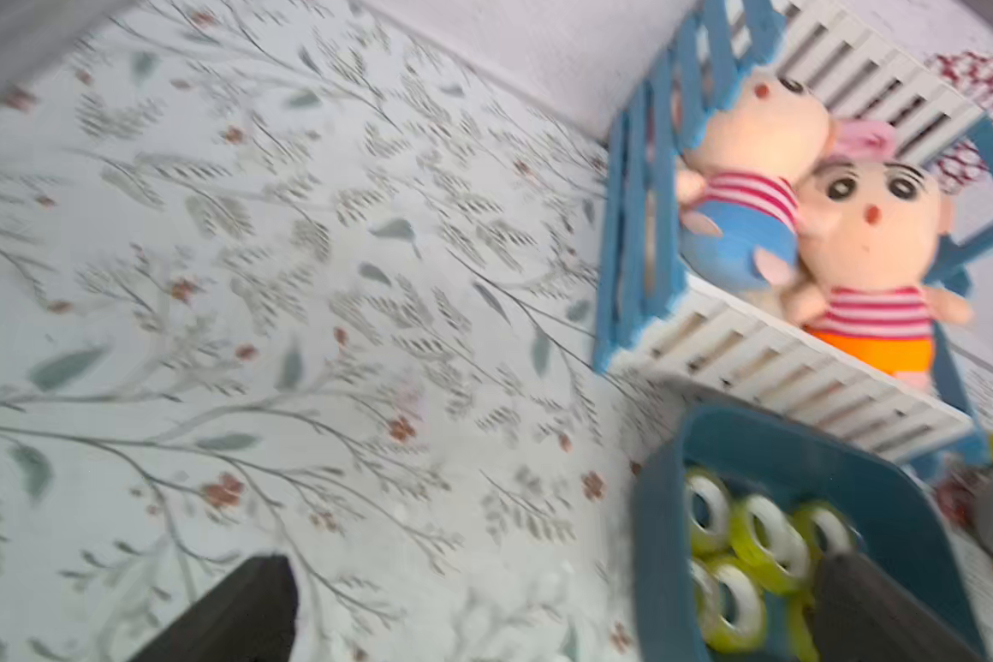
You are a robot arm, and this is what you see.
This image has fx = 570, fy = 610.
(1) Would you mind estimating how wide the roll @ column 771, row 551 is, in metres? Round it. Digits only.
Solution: 0.04
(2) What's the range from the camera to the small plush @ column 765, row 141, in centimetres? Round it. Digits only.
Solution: 44
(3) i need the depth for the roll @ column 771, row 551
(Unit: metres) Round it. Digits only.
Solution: 0.38
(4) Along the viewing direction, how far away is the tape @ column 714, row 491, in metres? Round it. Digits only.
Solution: 0.40
